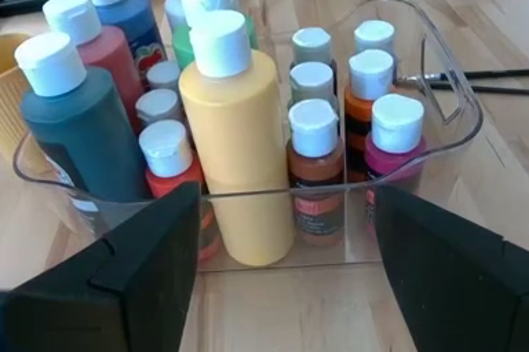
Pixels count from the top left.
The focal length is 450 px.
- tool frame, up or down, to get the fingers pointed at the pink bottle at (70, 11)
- up
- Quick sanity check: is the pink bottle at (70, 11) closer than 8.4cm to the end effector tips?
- no
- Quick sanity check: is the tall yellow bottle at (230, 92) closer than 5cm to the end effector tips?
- no
